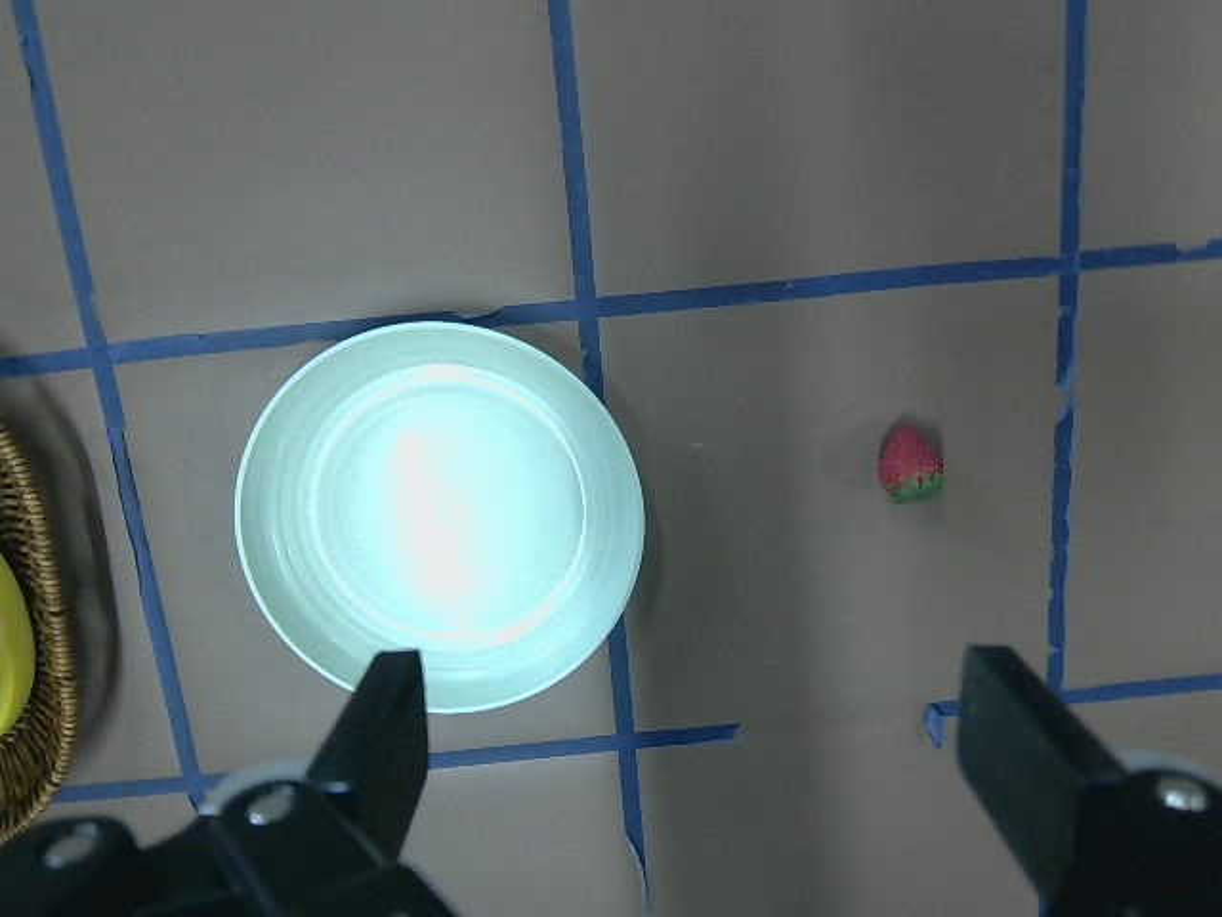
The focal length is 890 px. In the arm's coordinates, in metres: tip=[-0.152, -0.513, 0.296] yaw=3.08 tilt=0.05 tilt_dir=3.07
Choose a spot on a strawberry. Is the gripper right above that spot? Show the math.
Strawberry: pixel (909, 463)
Where the gripper would land: (631, 411)
Gap right in the image ≈ 0.136 m
Gap up in the image ≈ -0.026 m
Image right, in the arm's axes = (cos(yaw), sin(yaw)) = (cos(3.08), sin(3.08)) = (-0.998, 0.062)
Image up, in the arm's axes = (-sin(yaw), cos(yaw)) = (-0.062, -0.998)
Move = gap right × image right + gap up × image up = 0.136 × (-0.998, 0.062) + (-0.026) × (-0.062, -0.998) = (-0.134, 0.034) m
New position = tip + move = (-0.152, -0.513) + (-0.134, 0.034) = (-0.286, -0.479) m
Length of the move = √((-0.134)² + 0.034²) = 0.138 m
Lined up (within 0.02 m)? 0.138 ≥ 0.02, so no
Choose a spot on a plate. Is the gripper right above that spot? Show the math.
Plate: pixel (440, 505)
Where the gripper would land: (631, 411)
Gap right in the image ≈ -0.098 m
Gap up in the image ≈ -0.045 m
Image right, in the arm's axes = (cos(yaw), sin(yaw)) = (cos(3.08), sin(3.08)) = (-0.998, 0.062)
Image up, in the arm's axes = (-sin(yaw), cos(yaw)) = (-0.062, -0.998)
Move = gap right × image right + gap up × image up = -0.098 × (-0.998, 0.062) + (-0.045) × (-0.062, -0.998) = (0.101, 0.039) m
New position = tip + move = (-0.152, -0.513) + (0.101, 0.039) = (-0.051, -0.474) m
Length of the move = √(0.101² + 0.039²) = 0.108 m
Lined up (within 0.02 m)? 0.108 ≥ 0.02, so no
